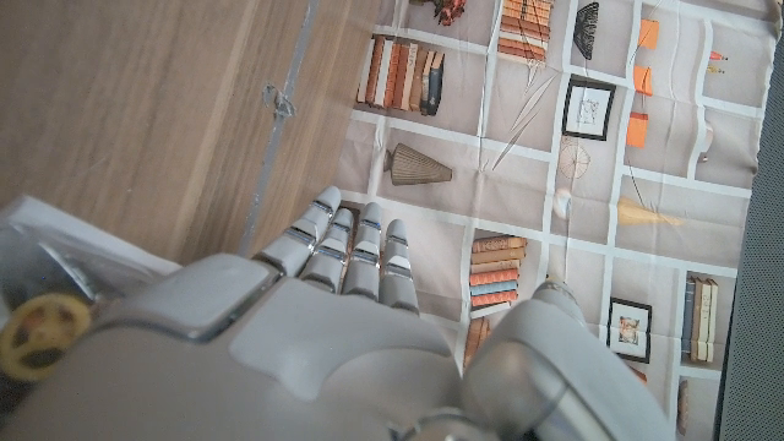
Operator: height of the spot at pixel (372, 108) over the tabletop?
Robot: 3.4 cm
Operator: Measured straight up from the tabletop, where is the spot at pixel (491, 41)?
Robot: 23.5 cm
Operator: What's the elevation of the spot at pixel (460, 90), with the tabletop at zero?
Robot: 19.7 cm
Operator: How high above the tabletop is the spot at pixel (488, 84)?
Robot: 24.9 cm
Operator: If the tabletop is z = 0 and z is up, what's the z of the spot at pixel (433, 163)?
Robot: 17.7 cm
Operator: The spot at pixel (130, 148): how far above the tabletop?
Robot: 0.0 cm
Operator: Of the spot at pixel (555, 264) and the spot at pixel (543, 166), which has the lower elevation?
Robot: the spot at pixel (543, 166)
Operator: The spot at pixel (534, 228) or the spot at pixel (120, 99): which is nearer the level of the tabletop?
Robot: the spot at pixel (120, 99)
